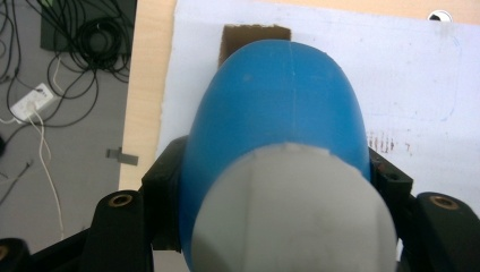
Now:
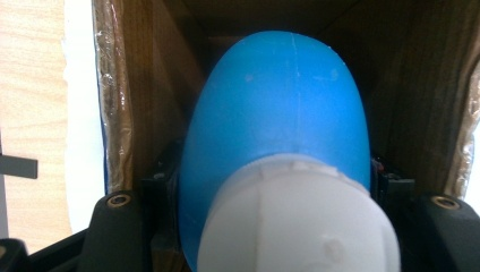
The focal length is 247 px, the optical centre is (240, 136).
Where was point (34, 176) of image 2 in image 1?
[136, 164]
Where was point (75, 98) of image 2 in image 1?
[163, 127]
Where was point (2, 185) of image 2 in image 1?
[120, 168]
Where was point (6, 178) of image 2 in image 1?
[122, 165]
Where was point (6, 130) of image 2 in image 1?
[126, 141]
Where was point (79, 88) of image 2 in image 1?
[166, 123]
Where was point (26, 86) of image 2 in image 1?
[139, 121]
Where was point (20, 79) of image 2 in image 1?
[137, 118]
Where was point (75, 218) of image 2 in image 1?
hidden
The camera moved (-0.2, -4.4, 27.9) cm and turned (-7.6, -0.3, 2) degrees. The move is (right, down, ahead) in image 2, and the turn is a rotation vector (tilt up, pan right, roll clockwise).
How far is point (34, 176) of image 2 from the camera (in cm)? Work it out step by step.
In image 1: (136, 164)
Lens distortion: small
Without the rotation = (136, 164) rotated by (7.6, 0.3, -2) degrees = (139, 135)
Parallax in x = 139 − 34 = 105 px
Pixels from centre = 139 − 240 = -101 px
Depth = (focal length × move right − pixels from centre × move ahead) ÷ parallax = (247 × (-0.2) − (-101) × 27.9) ÷ 105 = (-49.4 − (-2817.9)) ÷ 105 = 2768.5 ÷ 105 = 26.4 cm
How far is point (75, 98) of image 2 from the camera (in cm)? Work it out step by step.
In image 1: (163, 127)
Lens distortion: small
Without the rotation = (163, 127) rotated by (7.6, 0.3, -2) degrees = (163, 97)
Parallax in x = 163 − 75 = 88 px
Pixels from centre = 163 − 240 = -77 px
Depth = (focal length × move right − pixels from centre × move ahead) ÷ parallax = (247 × (-0.2) − (-77) × 27.9) ÷ 88 = (-49.4 − (-2148.3)) ÷ 88 = 2098.9 ÷ 88 = 23.9 cm
